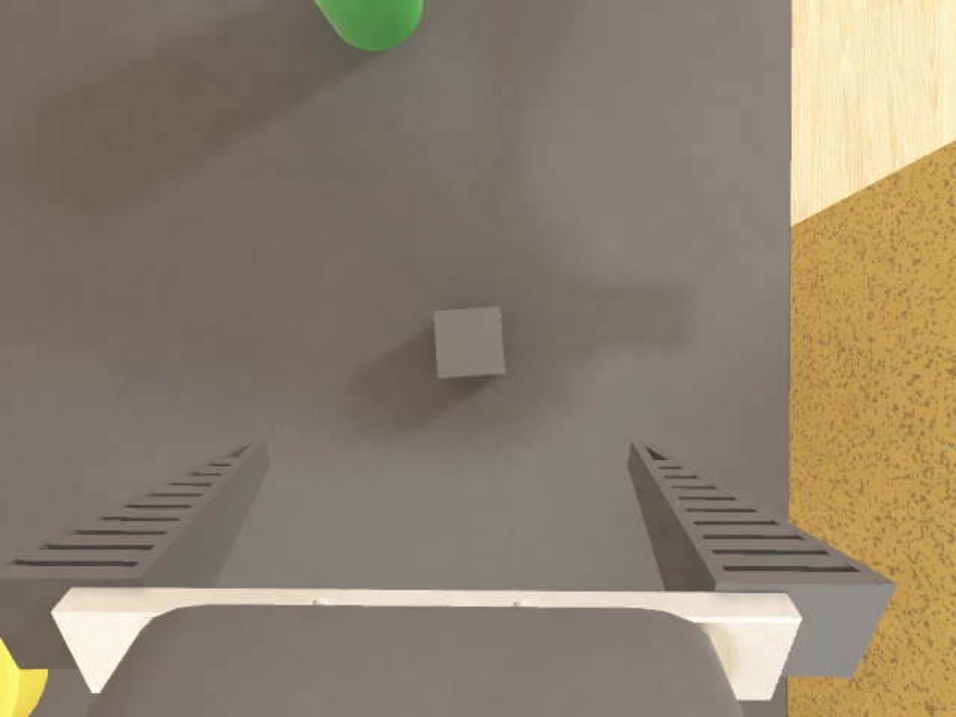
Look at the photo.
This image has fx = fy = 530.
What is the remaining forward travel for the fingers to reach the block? 0.101 meters or so.
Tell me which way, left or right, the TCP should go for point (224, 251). Easy: left.
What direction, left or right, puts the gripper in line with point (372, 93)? Point (372, 93)? left.
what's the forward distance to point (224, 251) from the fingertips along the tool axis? 0.158 meters or so.
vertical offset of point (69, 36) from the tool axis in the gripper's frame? A correction of 0.123 meters up.
